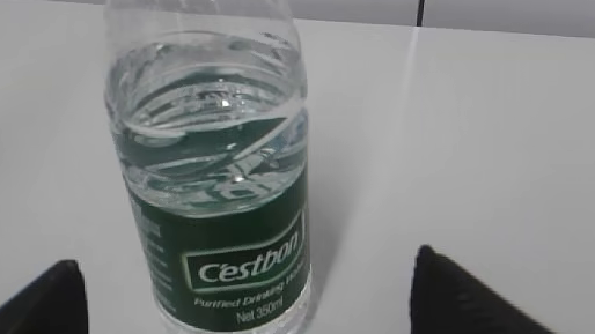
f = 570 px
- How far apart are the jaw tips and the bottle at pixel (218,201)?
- 4.5 centimetres
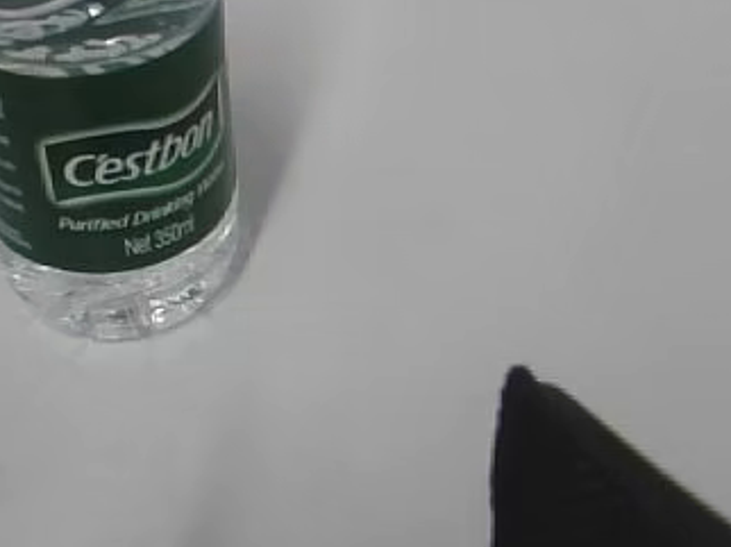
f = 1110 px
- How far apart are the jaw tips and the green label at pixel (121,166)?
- 11.6 centimetres
